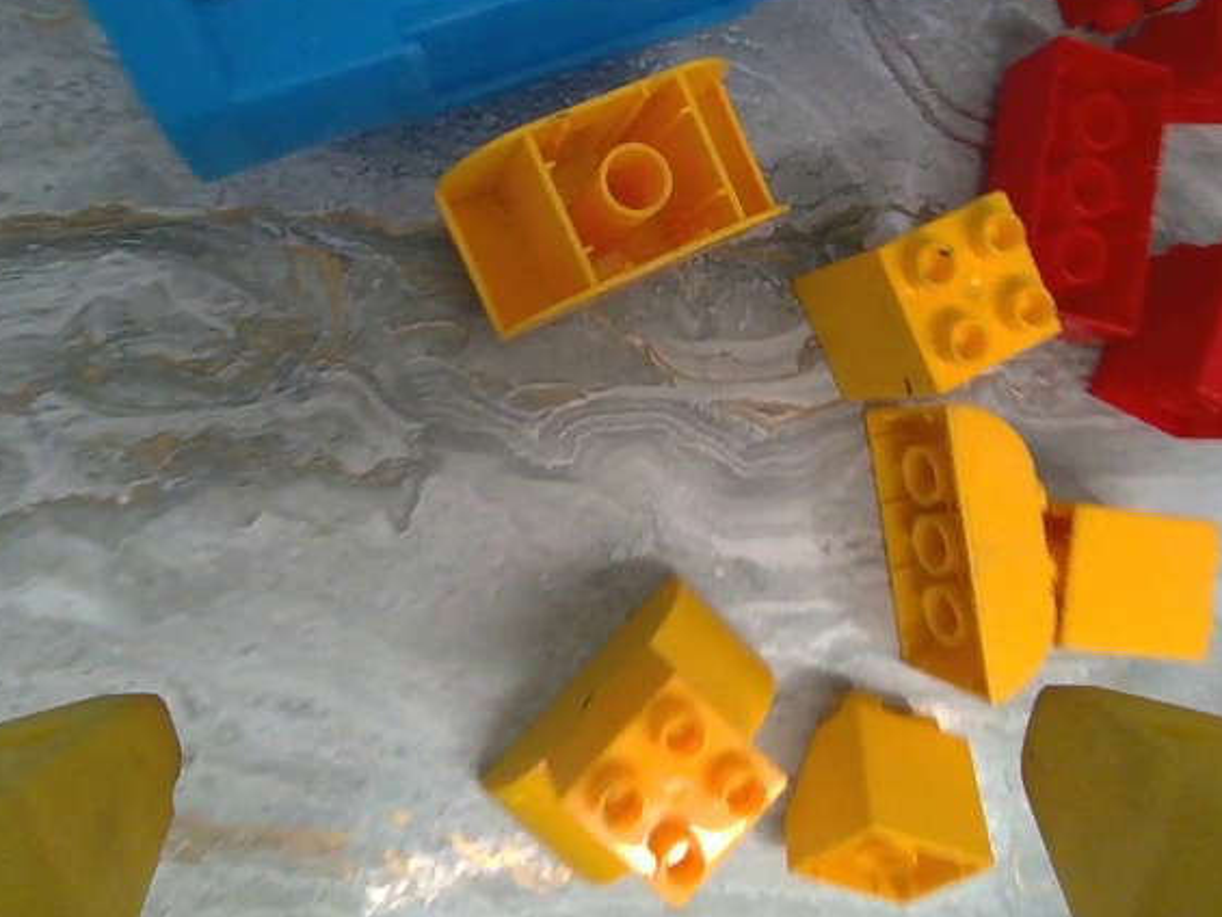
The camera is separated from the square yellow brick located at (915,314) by 166 mm.
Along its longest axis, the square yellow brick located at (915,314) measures 47 mm.
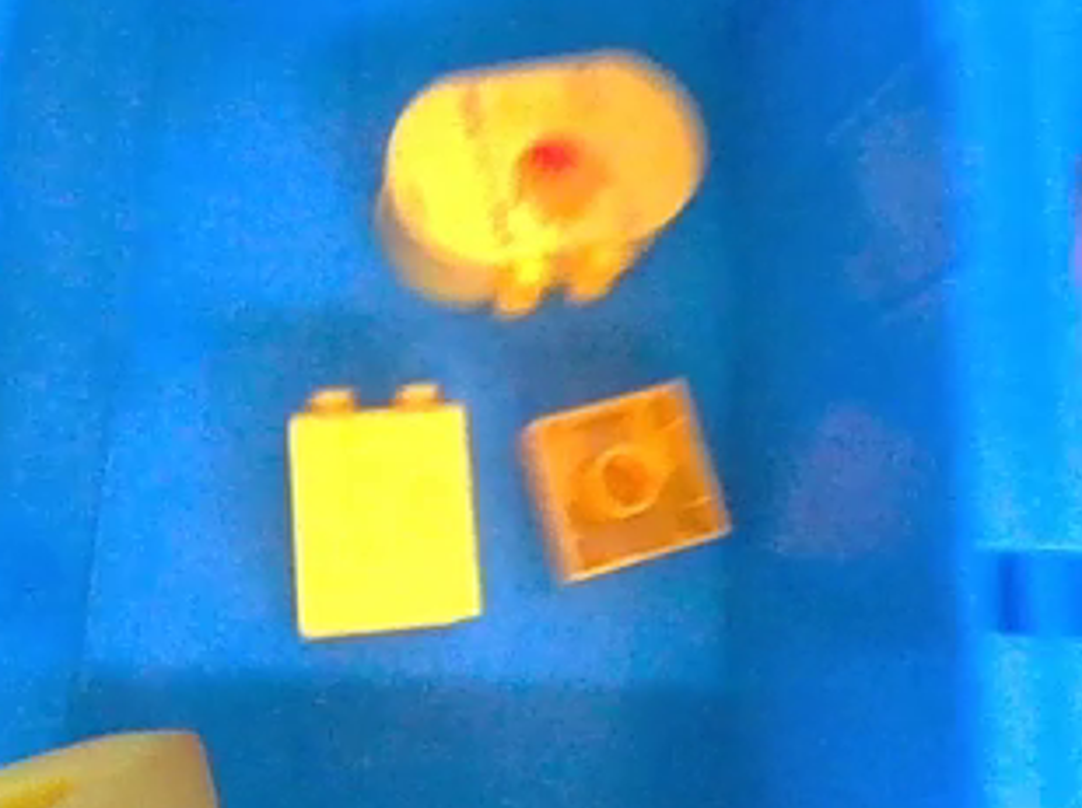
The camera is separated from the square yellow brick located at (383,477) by 246 mm.
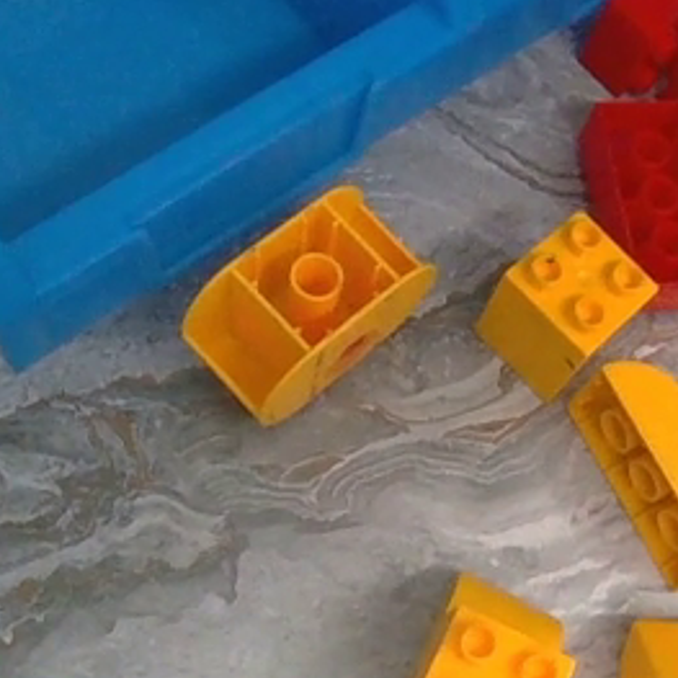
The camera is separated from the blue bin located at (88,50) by 303 mm.
